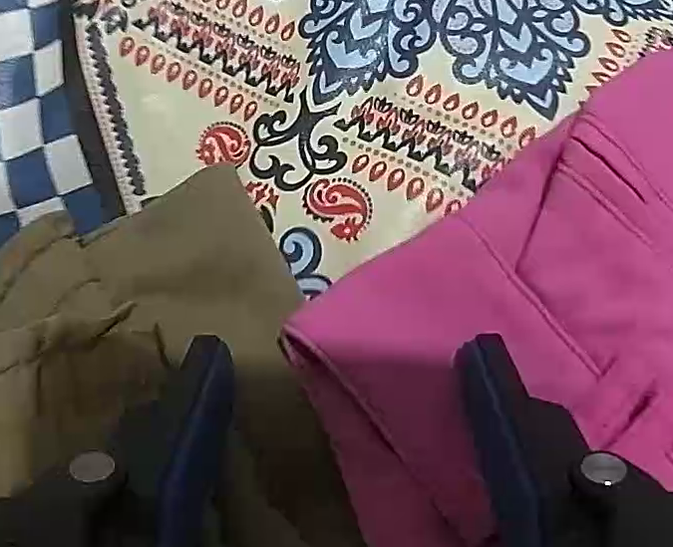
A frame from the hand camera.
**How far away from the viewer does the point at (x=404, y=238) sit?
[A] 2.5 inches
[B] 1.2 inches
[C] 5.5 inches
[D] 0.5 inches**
[C] 5.5 inches

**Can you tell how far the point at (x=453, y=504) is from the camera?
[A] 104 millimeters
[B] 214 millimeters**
[A] 104 millimeters

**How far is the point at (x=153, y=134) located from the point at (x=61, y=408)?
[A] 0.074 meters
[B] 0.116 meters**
[A] 0.074 meters

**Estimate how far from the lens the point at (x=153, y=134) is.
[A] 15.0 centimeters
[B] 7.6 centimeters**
[A] 15.0 centimeters

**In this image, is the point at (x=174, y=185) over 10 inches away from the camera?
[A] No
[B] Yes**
[A] No

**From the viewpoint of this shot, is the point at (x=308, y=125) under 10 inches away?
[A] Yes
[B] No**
[A] Yes

